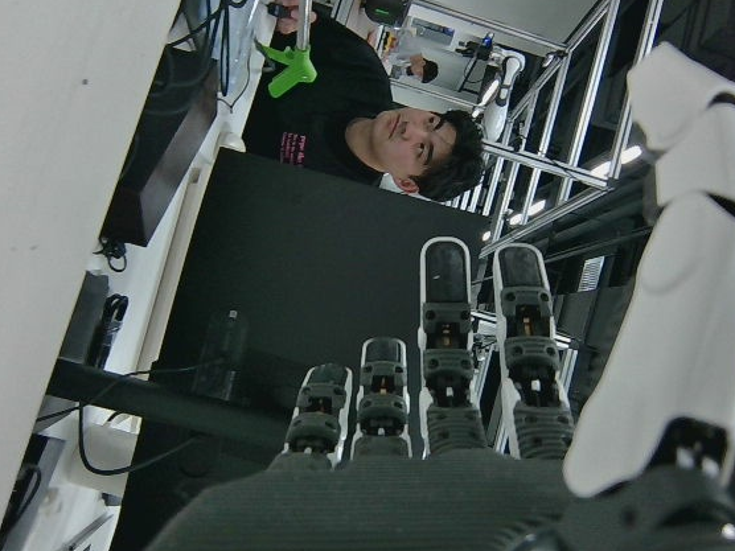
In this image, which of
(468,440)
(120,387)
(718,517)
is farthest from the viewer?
(120,387)

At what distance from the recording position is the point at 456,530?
0.279 feet

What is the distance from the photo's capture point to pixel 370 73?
4.474ft

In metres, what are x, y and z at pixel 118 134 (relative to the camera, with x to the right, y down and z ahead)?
(-0.193, -0.110, 0.485)

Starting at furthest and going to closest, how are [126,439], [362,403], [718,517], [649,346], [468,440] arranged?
[126,439] > [362,403] > [468,440] > [649,346] > [718,517]

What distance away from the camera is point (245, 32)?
3.060 feet

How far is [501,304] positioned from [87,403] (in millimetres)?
478

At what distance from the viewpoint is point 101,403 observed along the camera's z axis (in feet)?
1.91

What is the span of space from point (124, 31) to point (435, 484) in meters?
0.45

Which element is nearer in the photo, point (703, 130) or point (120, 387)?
point (703, 130)

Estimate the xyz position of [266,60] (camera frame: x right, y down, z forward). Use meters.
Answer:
(-0.197, -0.422, 1.214)

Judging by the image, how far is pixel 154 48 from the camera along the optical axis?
1.653ft

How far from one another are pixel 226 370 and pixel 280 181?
0.22 meters

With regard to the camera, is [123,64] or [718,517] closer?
[718,517]

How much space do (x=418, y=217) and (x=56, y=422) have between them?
45.9 centimetres

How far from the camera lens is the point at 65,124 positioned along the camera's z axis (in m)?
0.41

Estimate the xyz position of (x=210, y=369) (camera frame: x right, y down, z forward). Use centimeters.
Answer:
(-17.3, 10.4, 68.2)

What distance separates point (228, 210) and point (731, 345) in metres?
0.64

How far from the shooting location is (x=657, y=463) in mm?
85

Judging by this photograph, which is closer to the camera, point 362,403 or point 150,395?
point 362,403

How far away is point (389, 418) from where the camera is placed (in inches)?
8.12

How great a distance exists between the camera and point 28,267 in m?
0.41

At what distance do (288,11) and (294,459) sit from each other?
118.4 cm
